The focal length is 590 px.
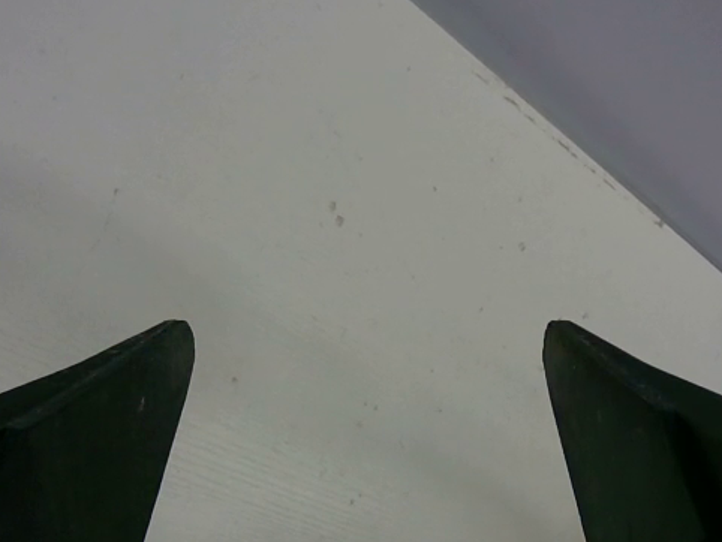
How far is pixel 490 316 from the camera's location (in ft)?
1.483

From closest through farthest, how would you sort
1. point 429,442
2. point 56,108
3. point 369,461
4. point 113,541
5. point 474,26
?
1. point 113,541
2. point 56,108
3. point 369,461
4. point 429,442
5. point 474,26

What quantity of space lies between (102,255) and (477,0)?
41.3 centimetres

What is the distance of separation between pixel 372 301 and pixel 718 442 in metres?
0.330

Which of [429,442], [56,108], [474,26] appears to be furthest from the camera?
[474,26]

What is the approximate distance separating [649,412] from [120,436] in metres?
0.095

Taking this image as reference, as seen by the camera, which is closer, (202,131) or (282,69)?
(202,131)

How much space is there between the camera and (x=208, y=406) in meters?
0.319

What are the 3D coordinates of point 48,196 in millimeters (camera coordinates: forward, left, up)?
(308, 161, 38)

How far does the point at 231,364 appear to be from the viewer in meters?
0.333

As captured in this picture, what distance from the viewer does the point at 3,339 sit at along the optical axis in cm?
27.9

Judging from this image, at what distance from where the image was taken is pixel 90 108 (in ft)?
1.096

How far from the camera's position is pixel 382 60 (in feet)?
1.553

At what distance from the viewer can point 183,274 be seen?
1.096ft

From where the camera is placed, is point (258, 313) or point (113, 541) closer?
point (113, 541)

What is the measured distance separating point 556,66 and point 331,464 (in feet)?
1.457

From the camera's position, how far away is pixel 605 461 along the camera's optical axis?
10.6 cm

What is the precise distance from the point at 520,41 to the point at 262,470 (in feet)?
1.507

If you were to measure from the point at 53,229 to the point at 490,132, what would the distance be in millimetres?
365

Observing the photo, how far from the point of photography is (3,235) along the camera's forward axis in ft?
0.958

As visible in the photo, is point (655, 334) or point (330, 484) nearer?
point (330, 484)

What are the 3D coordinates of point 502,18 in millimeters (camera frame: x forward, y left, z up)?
(545, -135, 241)

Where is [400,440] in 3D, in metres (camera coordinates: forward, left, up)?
(0.376, -0.026, -0.109)
